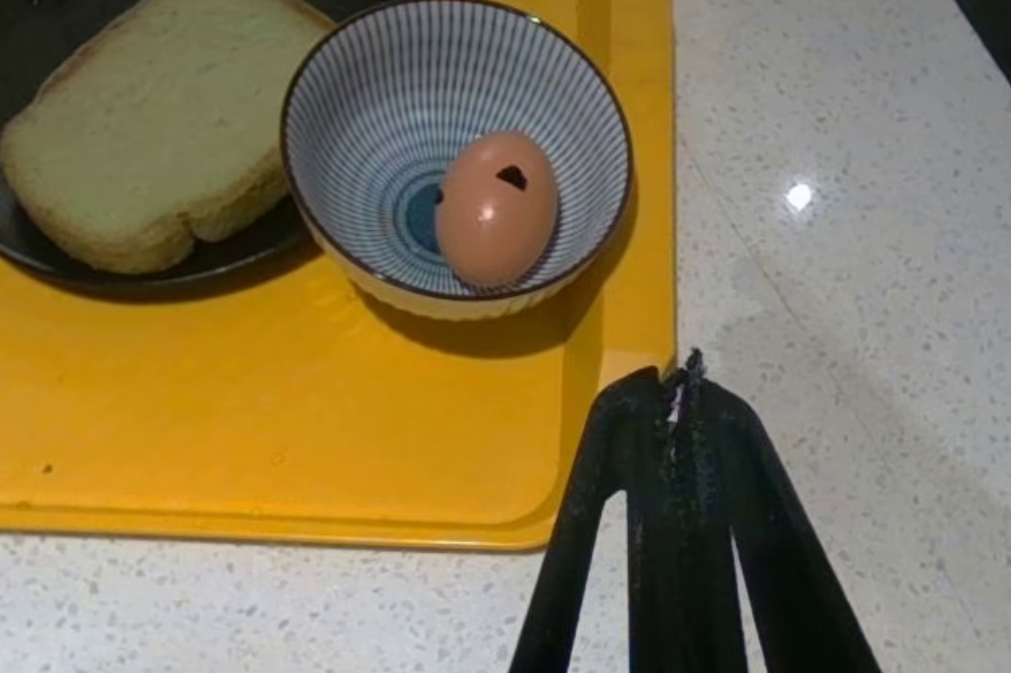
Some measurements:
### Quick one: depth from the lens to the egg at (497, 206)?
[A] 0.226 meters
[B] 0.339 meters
B

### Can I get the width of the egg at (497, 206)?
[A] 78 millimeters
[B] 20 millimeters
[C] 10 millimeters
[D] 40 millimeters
D

